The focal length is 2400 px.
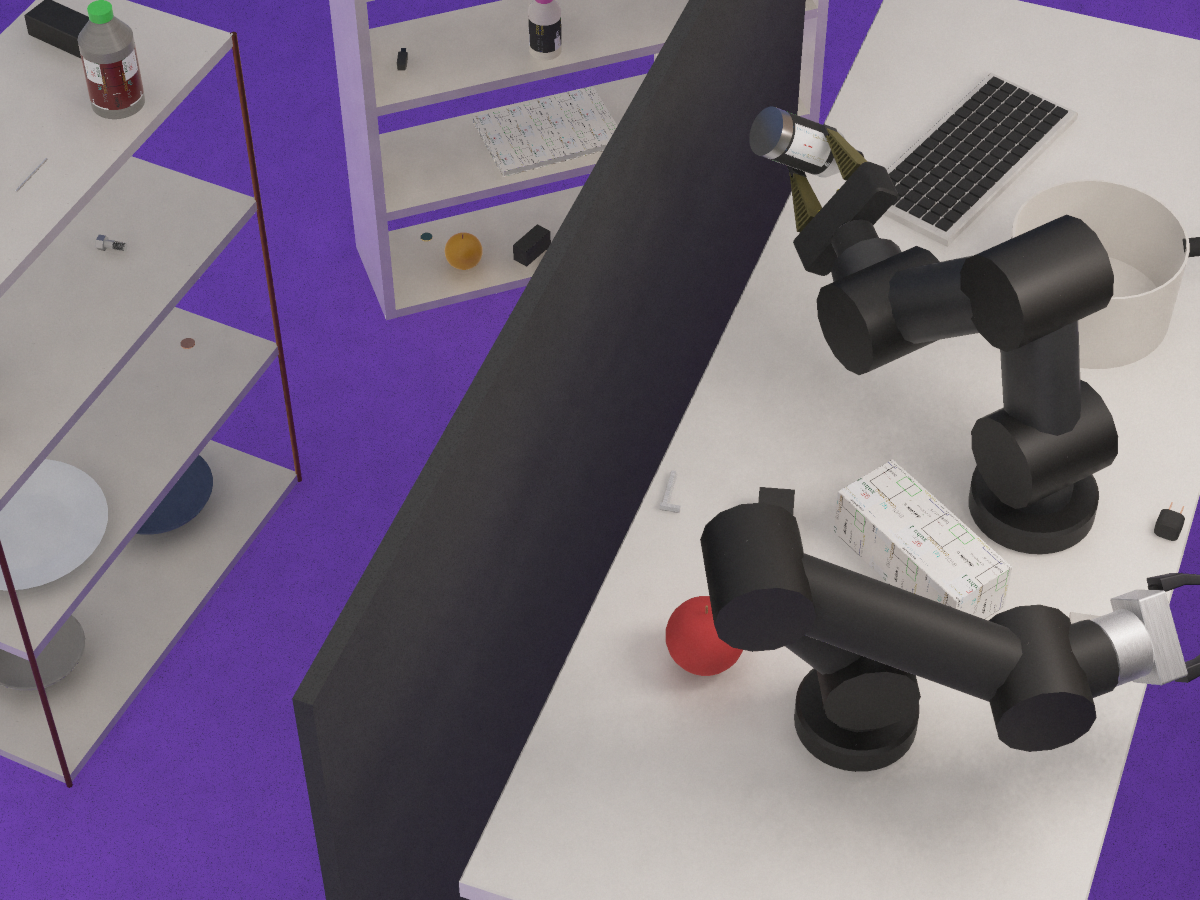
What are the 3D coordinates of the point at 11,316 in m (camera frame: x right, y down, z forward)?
(-0.780, -0.177, 3.187)

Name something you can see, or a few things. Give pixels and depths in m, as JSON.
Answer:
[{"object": "box", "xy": [920, 542], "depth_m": 2.500}, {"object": "charger", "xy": [1169, 524], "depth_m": 2.570}]

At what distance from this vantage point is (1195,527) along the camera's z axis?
12.159ft

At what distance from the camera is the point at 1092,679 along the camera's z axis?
2.25 m

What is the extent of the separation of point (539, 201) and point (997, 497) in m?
1.76

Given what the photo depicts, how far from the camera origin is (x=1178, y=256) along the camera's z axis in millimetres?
2767

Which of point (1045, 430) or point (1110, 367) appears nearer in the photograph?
point (1045, 430)

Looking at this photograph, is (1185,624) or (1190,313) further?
(1185,624)

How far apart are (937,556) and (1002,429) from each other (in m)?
0.15

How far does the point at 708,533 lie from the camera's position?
2.25 metres

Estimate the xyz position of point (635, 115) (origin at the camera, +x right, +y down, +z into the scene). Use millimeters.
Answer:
(40, -375, 2695)

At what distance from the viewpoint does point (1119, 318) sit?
8.844 ft

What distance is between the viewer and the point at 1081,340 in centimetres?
272.7

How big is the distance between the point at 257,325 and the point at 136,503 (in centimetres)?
72.5

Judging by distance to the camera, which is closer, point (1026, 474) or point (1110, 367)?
point (1026, 474)

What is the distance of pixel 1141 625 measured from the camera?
2.27 m

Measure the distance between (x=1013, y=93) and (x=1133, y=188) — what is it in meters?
0.32

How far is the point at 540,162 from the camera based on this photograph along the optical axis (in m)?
3.91
